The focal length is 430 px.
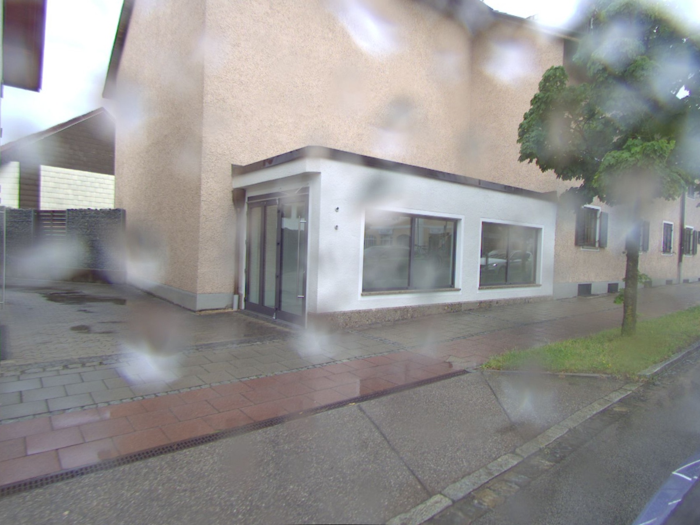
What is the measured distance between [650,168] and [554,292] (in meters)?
6.94

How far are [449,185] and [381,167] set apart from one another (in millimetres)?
2086

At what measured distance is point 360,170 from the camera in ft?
26.0

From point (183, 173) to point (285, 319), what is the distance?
14.9 feet

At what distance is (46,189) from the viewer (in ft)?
97.9

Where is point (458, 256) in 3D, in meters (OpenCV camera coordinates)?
(2.48, -0.14, 10.06)

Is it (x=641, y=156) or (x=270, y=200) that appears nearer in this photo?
(x=641, y=156)

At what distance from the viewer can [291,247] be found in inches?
417

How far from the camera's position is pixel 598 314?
1016cm

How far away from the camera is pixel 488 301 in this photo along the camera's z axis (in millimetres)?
10657

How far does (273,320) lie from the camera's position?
27.8ft

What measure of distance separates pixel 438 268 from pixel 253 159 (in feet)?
22.6

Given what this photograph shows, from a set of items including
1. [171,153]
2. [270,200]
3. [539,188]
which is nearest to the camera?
[270,200]

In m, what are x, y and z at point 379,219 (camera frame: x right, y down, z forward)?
(0.84, -1.16, 12.37)

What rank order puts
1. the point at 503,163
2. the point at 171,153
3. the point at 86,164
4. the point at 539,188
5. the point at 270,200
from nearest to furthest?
the point at 270,200 < the point at 171,153 < the point at 539,188 < the point at 503,163 < the point at 86,164

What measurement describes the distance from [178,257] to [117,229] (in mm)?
5959

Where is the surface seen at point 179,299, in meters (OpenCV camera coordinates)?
(-4.11, 0.87, 10.33)

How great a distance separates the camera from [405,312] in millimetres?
8795

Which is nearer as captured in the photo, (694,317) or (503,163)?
(694,317)

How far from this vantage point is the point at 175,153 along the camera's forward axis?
423 inches

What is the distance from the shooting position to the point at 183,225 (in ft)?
33.6

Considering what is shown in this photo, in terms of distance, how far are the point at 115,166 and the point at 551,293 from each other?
15.6m

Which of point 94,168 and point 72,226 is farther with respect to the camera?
point 94,168
